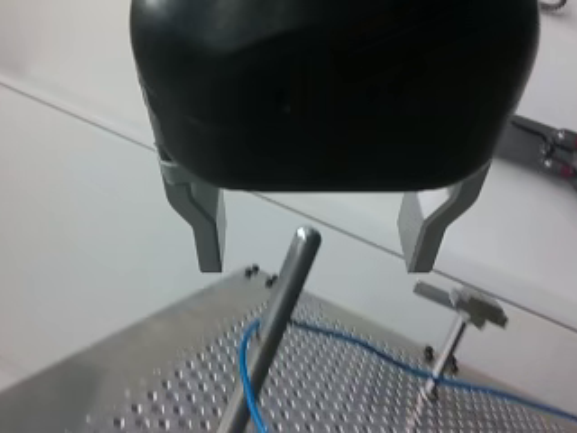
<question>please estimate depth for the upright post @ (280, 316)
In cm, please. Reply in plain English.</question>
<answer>The upright post @ (280, 316) lies at roughly 23.0 cm from the camera.</answer>
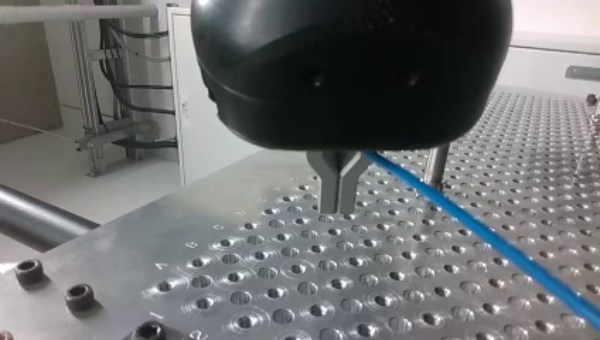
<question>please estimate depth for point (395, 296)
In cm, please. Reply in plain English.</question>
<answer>Point (395, 296) lies at roughly 18.1 cm from the camera.</answer>
